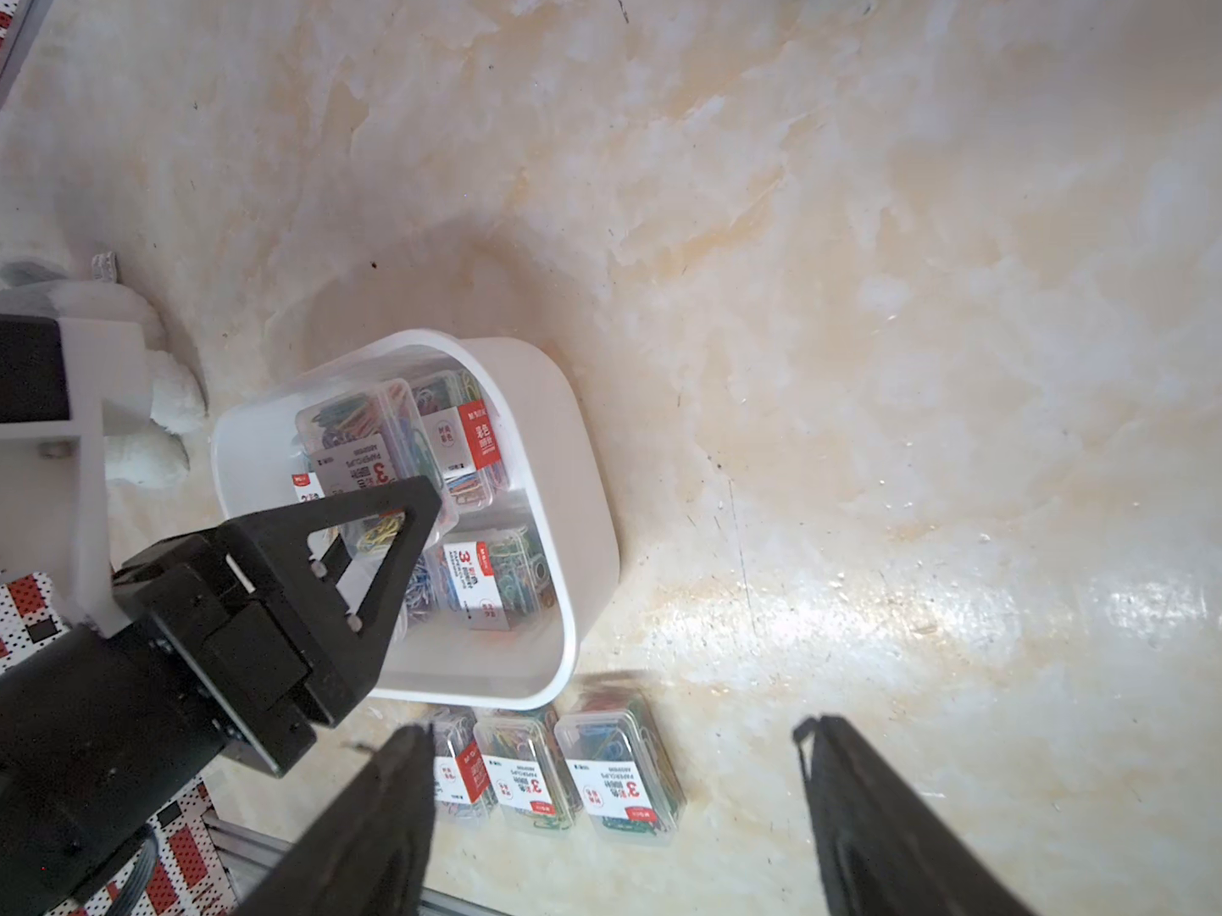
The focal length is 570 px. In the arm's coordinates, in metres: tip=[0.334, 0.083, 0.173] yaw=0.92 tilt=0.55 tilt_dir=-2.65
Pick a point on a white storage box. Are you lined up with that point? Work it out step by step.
White storage box: pixel (453, 663)
Where the gripper would land: (815, 488)
Offset right in the picture ≈ -0.169 m
Offset up in the picture ≈ -0.108 m
Picture right, in the arm's axes = (cos(yaw), sin(yaw)) = (cos(0.92), sin(0.92)) = (0.606, 0.796)
Picture up, in the arm's axes = (-sin(yaw), cos(yaw)) = (-0.796, 0.606)
Move = offset right × picture right + offset up × picture up = -0.169 × (0.606, 0.796) + (-0.108) × (-0.796, 0.606) = (-0.016, -0.200) m
Goal = tip + move = (0.334, 0.083) + (-0.016, -0.200) = (0.318, -0.117) m
Distance to move = √((-0.016)² + (-0.200)²) = 0.201 m
Lined up (within 0.02 m)? 0.201 ≥ 0.02, so no
